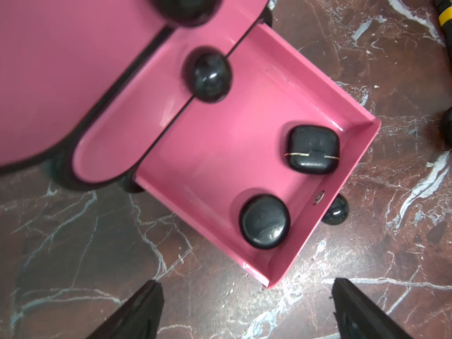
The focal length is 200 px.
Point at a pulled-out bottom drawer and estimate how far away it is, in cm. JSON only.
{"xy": [224, 152], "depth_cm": 20.1}
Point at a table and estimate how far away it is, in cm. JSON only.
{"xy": [57, 259], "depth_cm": 19.7}
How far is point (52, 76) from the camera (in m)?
0.068
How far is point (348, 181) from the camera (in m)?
0.215
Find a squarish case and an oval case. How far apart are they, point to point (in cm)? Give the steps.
Squarish case: pixel (313, 149), depth ~ 18.3 cm
Oval case: pixel (264, 221), depth ~ 17.9 cm
Gap across the image ~ 7.7 cm
Depth gap = 18.3 - 17.9 = 0.4 cm
Total distance = sqrt(gap across the image**2 + depth gap**2) = sqrt(7.7**2 + 0.4**2) = 7.7 cm
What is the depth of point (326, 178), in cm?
19.9
